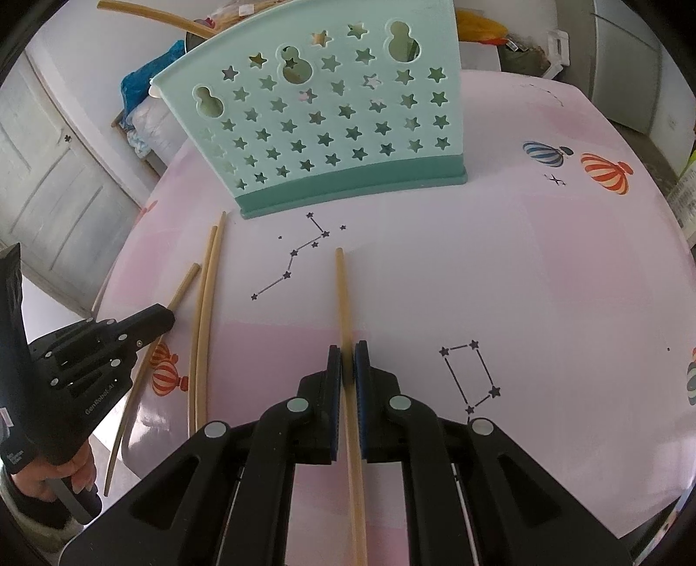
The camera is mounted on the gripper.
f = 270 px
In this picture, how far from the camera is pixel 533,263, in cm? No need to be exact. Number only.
13

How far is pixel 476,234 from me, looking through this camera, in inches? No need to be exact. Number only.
6

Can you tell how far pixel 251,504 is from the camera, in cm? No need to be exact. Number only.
4

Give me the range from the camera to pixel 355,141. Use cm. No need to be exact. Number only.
15

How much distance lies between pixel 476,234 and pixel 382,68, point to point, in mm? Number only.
112

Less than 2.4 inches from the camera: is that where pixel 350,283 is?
no

